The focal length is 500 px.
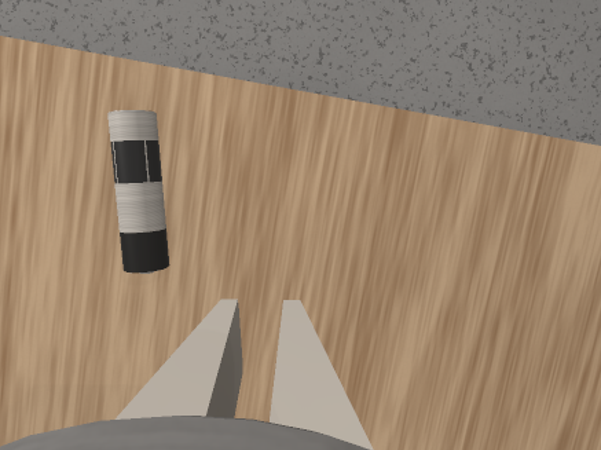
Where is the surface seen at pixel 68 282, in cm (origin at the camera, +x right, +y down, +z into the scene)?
(-7.9, 2.0, 17.6)

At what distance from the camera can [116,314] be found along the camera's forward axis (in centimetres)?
17.7

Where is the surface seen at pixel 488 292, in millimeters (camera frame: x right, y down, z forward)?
(66, 24, 173)

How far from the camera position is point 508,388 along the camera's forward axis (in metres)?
0.18

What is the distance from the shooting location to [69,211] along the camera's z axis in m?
0.17

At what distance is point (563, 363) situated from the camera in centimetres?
17.6

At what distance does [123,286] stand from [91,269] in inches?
0.47

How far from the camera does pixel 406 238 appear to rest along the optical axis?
172 mm

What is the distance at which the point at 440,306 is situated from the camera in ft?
0.57

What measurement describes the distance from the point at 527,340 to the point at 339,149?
95 mm

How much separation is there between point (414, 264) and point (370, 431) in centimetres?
6.3

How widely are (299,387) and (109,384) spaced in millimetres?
132

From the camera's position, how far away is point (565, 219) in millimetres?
169

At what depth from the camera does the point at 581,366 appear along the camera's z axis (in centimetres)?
17.6
